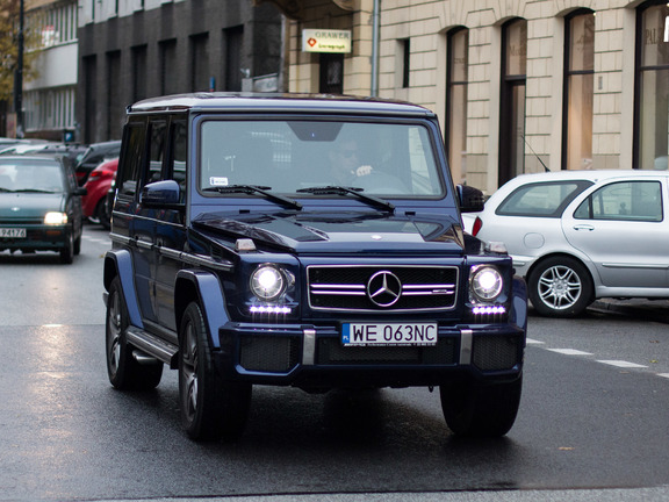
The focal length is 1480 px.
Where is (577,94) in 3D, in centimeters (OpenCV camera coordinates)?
(462, -297, 2815)

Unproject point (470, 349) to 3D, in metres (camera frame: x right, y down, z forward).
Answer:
(0.70, 0.50, 7.58)

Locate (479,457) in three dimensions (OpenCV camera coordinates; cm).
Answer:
(76, 109, 780)

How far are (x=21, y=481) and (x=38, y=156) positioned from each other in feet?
58.6

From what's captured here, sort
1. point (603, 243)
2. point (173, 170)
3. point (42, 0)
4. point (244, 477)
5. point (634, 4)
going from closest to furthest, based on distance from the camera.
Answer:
point (244, 477) < point (173, 170) < point (603, 243) < point (634, 4) < point (42, 0)

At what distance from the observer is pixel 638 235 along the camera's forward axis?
15872 mm

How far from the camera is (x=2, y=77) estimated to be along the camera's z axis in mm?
76105

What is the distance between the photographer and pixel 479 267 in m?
7.69

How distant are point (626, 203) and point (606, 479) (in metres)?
9.16

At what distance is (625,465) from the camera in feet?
25.1

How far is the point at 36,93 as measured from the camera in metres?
78.0

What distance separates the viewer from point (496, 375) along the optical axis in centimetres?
766

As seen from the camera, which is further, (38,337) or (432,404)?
(38,337)

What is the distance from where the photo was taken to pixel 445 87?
3287cm

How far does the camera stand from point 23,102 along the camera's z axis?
3134 inches

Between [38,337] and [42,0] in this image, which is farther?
[42,0]

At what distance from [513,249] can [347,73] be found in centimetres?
2055

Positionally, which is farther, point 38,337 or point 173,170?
point 38,337

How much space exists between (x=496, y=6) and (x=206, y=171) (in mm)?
22587

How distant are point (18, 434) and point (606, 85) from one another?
65.9 ft

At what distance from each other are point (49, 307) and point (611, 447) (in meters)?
9.32

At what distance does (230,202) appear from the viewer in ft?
27.8

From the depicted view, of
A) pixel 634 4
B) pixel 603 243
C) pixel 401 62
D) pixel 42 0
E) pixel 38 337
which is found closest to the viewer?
pixel 38 337
